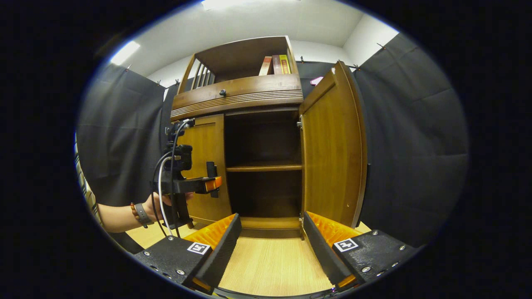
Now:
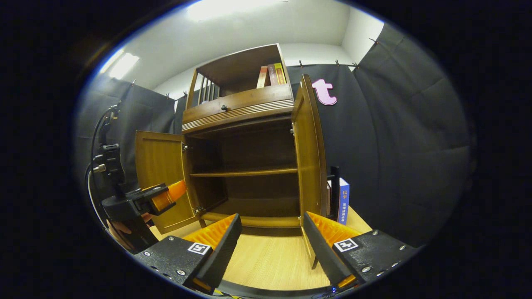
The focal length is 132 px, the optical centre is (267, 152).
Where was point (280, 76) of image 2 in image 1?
[285, 67]
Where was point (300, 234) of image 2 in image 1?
[299, 235]
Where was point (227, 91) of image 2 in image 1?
[223, 80]
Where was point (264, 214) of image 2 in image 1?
[258, 214]
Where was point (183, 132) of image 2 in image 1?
[172, 119]
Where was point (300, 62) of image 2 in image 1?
[301, 58]
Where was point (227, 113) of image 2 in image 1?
[225, 100]
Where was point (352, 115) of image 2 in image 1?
hidden
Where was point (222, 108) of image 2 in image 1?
[221, 93]
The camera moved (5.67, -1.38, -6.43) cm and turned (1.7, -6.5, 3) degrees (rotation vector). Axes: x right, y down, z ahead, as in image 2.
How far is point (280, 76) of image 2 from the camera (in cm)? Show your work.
Match in image 1: (285, 67)
Lens distortion: too large to triangulate
Depth by eye ≈ 64.0 cm
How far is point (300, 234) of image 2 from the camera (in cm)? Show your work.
Match in image 1: (299, 235)
Lens distortion: too large to triangulate
Depth by eye ≈ 52.4 cm
